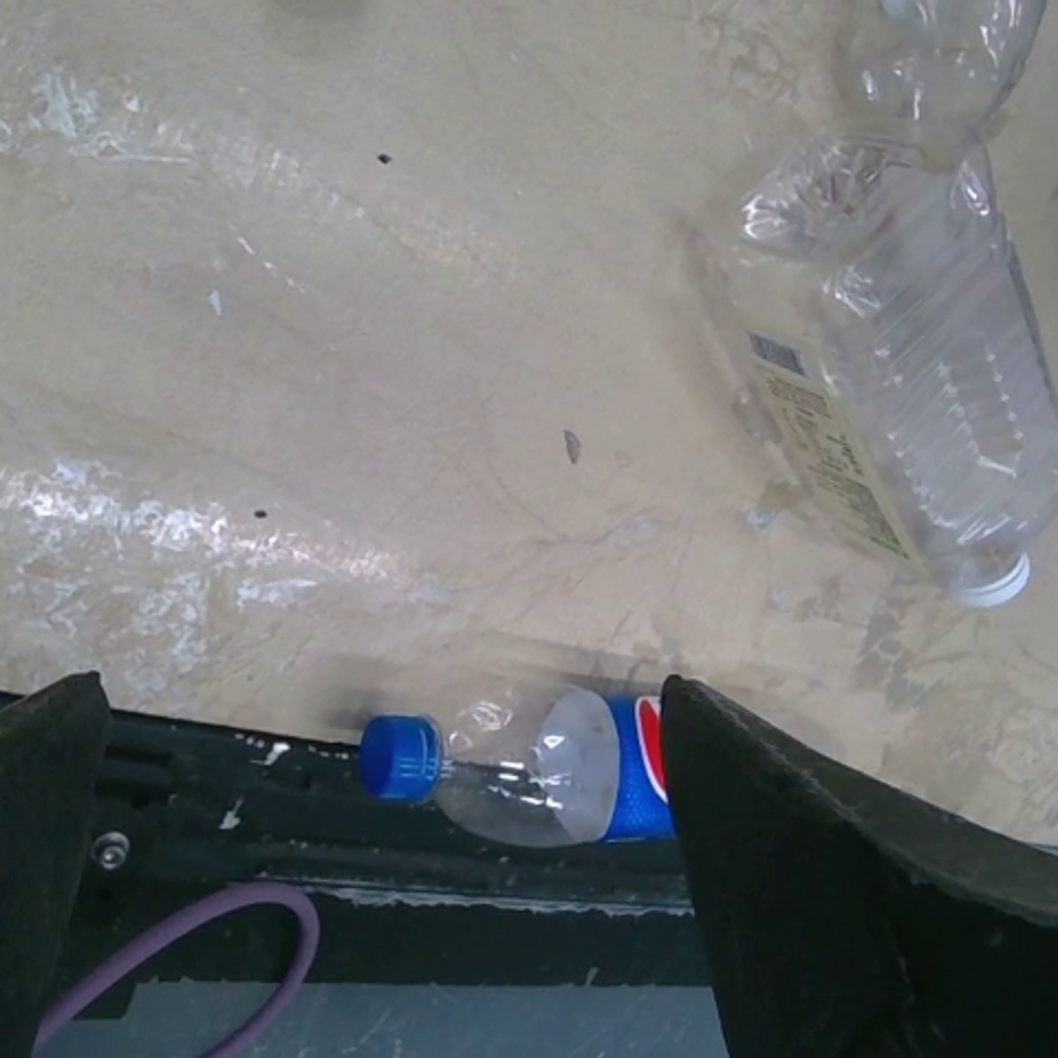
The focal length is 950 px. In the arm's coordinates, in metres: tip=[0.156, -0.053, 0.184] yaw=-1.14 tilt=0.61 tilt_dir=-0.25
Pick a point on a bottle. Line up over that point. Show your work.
Bottle: at (538, 765)
Spot straight below the gripper: (174, 420)
Gap right in the image ≈ 0.118 m
Gap up in the image ≈ -0.138 m
Image right, in the arm's axes = (cos(yaw), sin(yaw)) = (cos(-1.14), sin(-1.14)) = (0.418, -0.909)
Image up, in the arm's axes = (-sin(yaw), cos(yaw)) = (0.909, 0.418)
Move = gap right × image right + gap up × image up = 0.118 × (0.418, -0.909) + (-0.138) × (0.909, 0.418) = (-0.076, -0.165) m
Target = tip + move = (0.156, -0.053) + (-0.076, -0.165) = (0.080, -0.218) m
Length of the move = √((-0.076)² + (-0.165)²) = 0.182 m
Lined up to begin with (within 0.02 m)? 0.182 ≥ 0.02, so no
